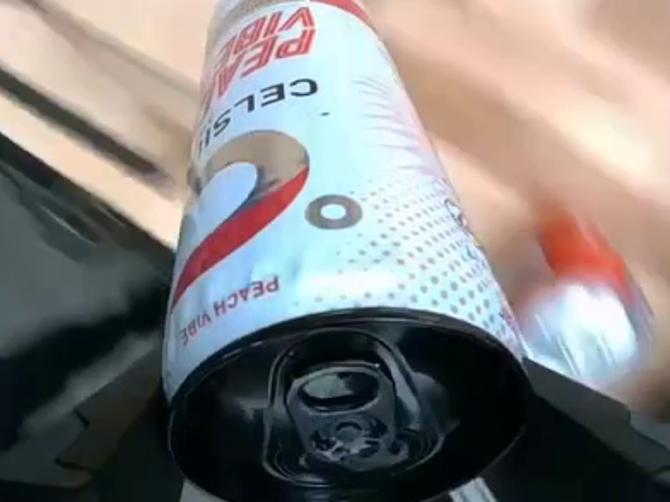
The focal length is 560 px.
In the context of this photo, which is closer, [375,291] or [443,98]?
[375,291]

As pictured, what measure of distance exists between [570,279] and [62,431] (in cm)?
25.1

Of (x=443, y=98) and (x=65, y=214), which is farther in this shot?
(x=65, y=214)

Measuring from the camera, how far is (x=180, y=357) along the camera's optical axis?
7.7 centimetres

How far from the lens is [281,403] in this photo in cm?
7.8

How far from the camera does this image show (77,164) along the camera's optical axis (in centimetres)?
44.6

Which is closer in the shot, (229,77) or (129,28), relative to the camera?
(229,77)

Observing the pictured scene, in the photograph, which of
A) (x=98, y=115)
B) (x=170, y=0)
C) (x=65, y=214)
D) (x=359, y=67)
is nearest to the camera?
(x=359, y=67)

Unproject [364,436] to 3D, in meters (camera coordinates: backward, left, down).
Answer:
(-0.083, -0.004, 0.028)

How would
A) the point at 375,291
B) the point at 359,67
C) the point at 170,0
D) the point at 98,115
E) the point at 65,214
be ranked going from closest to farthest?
the point at 375,291 → the point at 359,67 → the point at 170,0 → the point at 98,115 → the point at 65,214

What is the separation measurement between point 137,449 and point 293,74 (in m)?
0.076

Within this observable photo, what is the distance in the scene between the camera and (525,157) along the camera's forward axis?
365mm

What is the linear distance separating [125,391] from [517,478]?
0.197 feet

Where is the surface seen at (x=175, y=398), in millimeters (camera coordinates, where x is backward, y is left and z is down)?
(-76, 23, 21)

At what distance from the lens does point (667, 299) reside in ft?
1.220

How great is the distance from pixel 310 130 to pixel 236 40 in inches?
2.05

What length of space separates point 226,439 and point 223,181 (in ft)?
0.137

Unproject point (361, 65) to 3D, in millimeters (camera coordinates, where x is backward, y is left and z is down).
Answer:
(-119, -5, -39)

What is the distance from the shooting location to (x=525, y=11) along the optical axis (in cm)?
34.0

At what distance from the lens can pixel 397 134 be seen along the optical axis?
0.101 meters

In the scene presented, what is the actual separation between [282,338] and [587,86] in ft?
1.099

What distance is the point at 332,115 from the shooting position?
0.098 meters

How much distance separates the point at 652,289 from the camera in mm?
373
